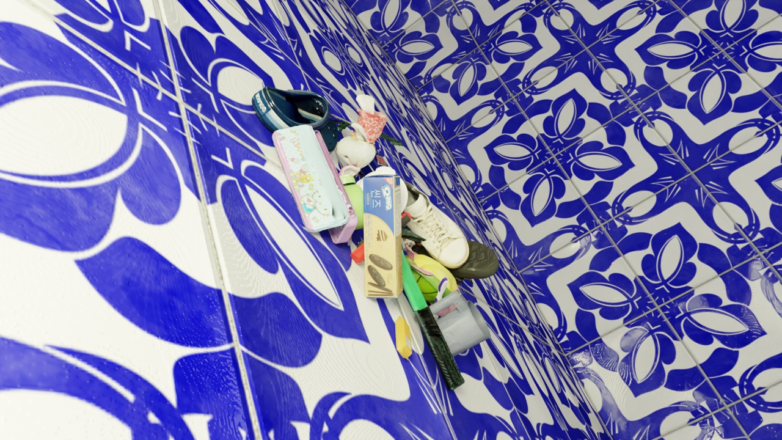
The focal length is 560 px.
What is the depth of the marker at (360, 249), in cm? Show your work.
Edge pixels: (352, 259), (408, 213)
Actual span parallel to the image plane ≈ 13.2 cm
Apparent span = √((408 − 352)² + (259 − 213)²) = 72 px
Depth = focal length × actual span / apparent span = 560 × 13.2 / 72 = 102.7 cm
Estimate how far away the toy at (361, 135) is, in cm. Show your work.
Edge pixels: (372, 97), (340, 175)
Actual span parallel to the image plane ≈ 17.6 cm
Apparent span = √((372 − 340)² + (175 − 97)²) = 84 px
Depth = focal length × actual span / apparent span = 560 × 17.6 / 84 = 117.3 cm
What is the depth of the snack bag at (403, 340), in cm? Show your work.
Edge pixels: (401, 316), (404, 358)
Actual span parallel to the image plane ≈ 7.2 cm
Apparent span = √((404 − 401)² + (358 − 316)²) = 42 px
Depth = focal length × actual span / apparent span = 560 × 7.2 / 42 = 96.0 cm
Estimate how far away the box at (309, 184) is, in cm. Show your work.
Edge pixels: (291, 126), (341, 243)
Actual span parallel to the image plane ≈ 21.5 cm
Apparent span = √((341 − 291)² + (243 − 126)²) = 127 px
Depth = focal length × actual span / apparent span = 560 × 21.5 / 127 = 94.8 cm
